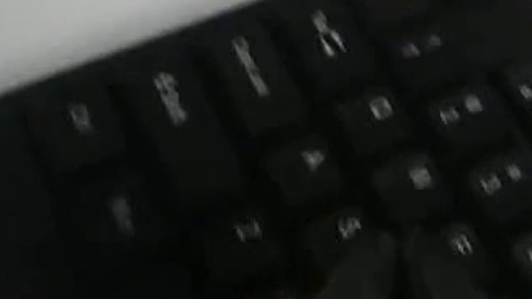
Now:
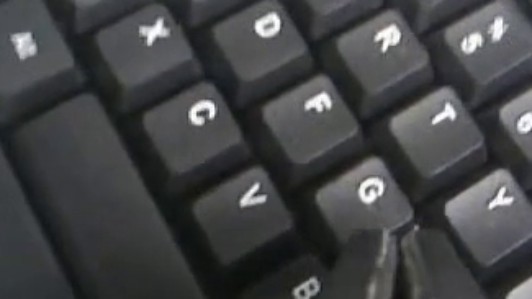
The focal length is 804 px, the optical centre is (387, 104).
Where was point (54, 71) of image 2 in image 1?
out of view
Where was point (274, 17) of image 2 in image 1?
out of view
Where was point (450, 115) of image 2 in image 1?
out of view
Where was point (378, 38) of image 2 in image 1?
out of view
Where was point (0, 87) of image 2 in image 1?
out of view
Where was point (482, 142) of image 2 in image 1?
out of view
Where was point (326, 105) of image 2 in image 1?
out of view
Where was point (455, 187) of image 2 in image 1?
out of view
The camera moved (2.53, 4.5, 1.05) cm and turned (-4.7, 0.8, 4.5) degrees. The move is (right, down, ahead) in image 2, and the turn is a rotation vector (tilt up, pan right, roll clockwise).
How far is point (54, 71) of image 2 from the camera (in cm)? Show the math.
In image 1: out of view, so can't triangulate
Depth ≈ 14.9 cm
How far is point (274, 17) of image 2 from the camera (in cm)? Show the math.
In image 1: out of view, so can't triangulate
Depth ≈ 15.5 cm
